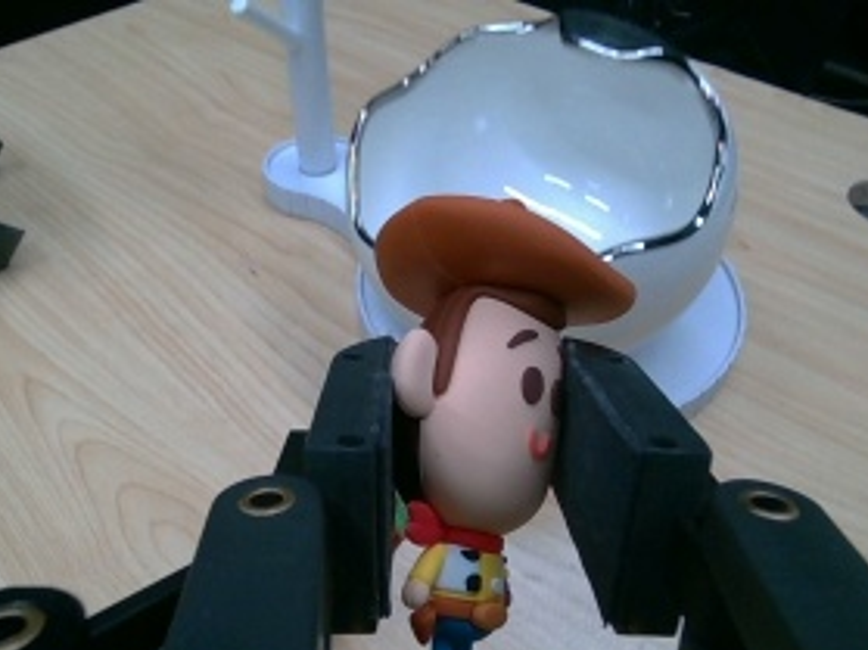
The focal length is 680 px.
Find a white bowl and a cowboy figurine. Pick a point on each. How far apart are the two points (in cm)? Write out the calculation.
White bowl: pixel (580, 97), depth: about 23.1 cm
Cowboy figurine: pixel (499, 278), depth: about 9.8 cm
Offset across the image: about 9.1 cm
Depth offset = 23.1 - 9.8 = 13.3 cm
Total distance = sqrt(offset across the image^2 + depth offset^2) = sqrt(9.1^2 + 13.3^2) = 16.1 cm
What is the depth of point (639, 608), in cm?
7.9
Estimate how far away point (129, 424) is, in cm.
26.4
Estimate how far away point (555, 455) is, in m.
0.099
